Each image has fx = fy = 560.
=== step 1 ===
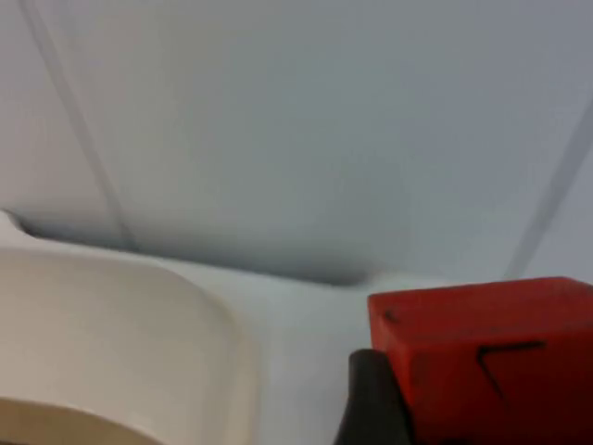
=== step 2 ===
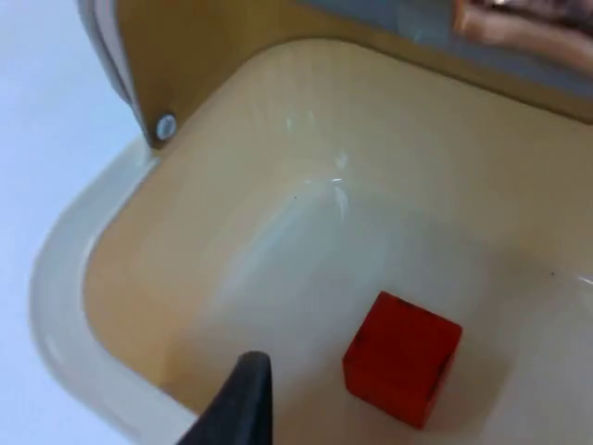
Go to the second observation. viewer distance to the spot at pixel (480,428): 32.3 cm
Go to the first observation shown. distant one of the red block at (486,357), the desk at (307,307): The desk
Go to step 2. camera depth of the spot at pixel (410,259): 38.7 cm
